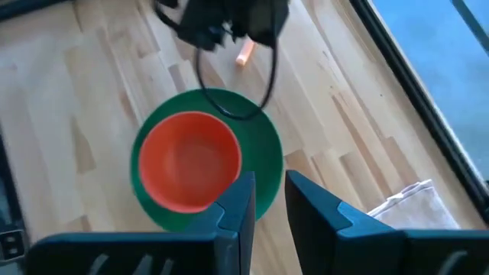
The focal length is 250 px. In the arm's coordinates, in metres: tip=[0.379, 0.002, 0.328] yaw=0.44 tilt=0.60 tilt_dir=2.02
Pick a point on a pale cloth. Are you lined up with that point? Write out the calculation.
Pale cloth: at (413, 210)
Where the gripper would land if lowered straight down: (256, 196)
Error right in the image: about 0.274 m
Error up in the image: about -0.025 m
Image right, in the arm's axes = (cos(yaw), sin(yaw)) = (cos(0.44), sin(0.44)) = (0.905, 0.426)
Image up, in the arm's axes = (-sin(yaw), cos(yaw)) = (-0.426, 0.905)
Move = error right * image right + error up * image up = 0.274 * (0.905, 0.426) + (-0.025) * (-0.426, 0.905) = (0.259, 0.094) m
New position = tip + move = (0.379, 0.002) + (0.259, 0.094) = (0.638, 0.096) m
Distance to move = sqrt(0.259^2 + 0.094^2) = 0.276 m
Lined up (within 0.02 m)? 0.276 >= 0.02, so no
